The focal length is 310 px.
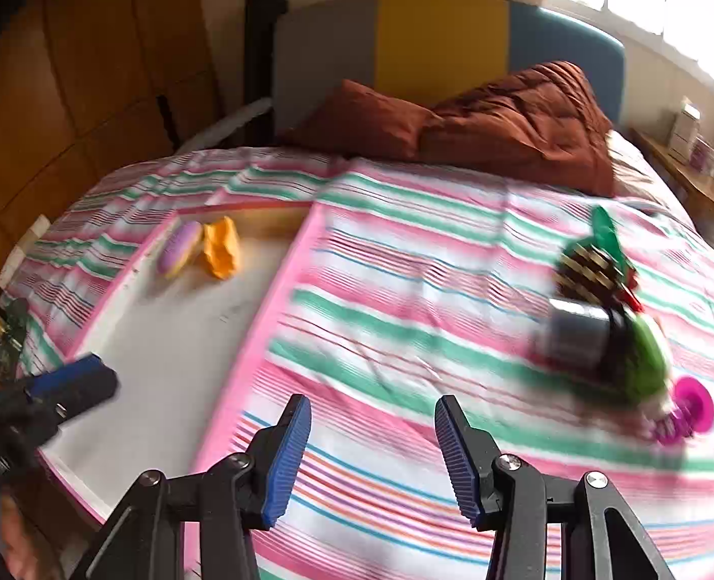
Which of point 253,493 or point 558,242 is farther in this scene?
point 558,242

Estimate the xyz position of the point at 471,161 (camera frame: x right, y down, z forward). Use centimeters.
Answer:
(14.5, -16.9, 36.1)

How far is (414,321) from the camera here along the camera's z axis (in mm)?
217

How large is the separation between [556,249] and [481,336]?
14.7cm

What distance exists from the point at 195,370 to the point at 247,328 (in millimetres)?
50

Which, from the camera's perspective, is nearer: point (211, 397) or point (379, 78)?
point (211, 397)

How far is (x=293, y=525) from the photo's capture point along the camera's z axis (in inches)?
4.98

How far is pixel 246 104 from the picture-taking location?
3.360 ft

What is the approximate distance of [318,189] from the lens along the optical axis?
366 millimetres

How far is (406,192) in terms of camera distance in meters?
0.34

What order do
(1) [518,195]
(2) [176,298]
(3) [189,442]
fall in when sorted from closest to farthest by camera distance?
(3) [189,442] < (2) [176,298] < (1) [518,195]

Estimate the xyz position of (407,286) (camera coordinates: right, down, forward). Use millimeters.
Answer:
(39, -3, 242)

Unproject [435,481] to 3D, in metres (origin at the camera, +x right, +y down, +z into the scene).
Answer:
(0.042, 0.104, 0.142)

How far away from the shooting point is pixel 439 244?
0.28 m

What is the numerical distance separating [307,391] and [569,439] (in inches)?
6.82

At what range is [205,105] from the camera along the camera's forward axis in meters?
1.15

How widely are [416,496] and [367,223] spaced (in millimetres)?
239

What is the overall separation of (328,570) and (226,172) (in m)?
0.50

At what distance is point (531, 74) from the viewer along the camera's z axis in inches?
16.77

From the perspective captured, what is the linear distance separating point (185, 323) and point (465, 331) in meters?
0.22

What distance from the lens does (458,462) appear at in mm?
80

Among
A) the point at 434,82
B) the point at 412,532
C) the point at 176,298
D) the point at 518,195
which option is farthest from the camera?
the point at 434,82
